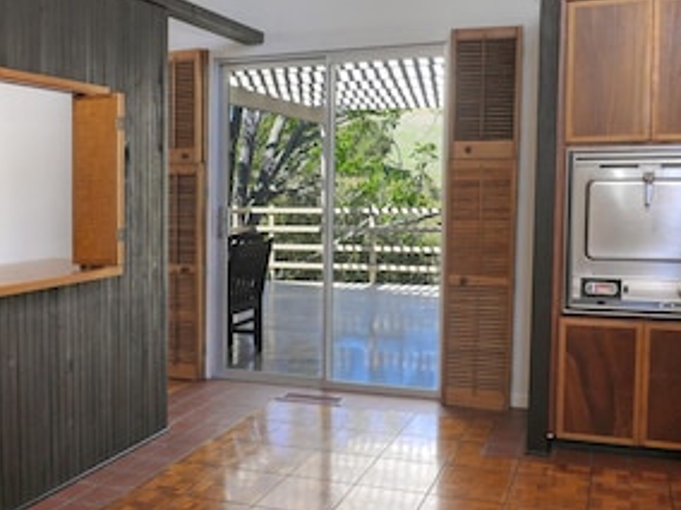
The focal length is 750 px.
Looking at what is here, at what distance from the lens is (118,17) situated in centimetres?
348

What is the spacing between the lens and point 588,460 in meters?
3.50

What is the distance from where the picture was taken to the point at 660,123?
329 cm

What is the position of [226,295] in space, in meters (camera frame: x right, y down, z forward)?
(-0.77, 0.28, 5.17)

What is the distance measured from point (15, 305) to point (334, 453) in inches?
62.6

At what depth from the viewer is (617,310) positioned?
343 cm

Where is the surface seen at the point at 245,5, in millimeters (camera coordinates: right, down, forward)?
(-616, -1652, 4928)

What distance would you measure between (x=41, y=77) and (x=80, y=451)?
1616mm

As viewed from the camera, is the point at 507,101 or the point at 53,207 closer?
the point at 53,207

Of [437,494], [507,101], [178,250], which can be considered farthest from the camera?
[178,250]

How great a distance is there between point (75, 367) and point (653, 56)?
2.92m

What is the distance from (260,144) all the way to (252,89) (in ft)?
1.23

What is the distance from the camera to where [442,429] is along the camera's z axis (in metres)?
3.98

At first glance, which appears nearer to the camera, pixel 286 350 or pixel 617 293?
pixel 617 293

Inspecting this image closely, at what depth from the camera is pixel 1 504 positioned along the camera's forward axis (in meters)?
2.96

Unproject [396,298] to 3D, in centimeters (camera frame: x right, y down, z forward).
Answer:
(40, 30, 519)

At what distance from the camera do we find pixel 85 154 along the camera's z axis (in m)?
3.26

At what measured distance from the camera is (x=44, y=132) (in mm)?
3146

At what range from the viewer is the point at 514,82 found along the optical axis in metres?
4.14

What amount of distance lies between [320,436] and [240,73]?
99.6 inches

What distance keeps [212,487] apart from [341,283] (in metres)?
1.90

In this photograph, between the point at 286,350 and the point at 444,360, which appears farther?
the point at 286,350

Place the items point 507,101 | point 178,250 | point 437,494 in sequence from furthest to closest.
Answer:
point 178,250
point 507,101
point 437,494
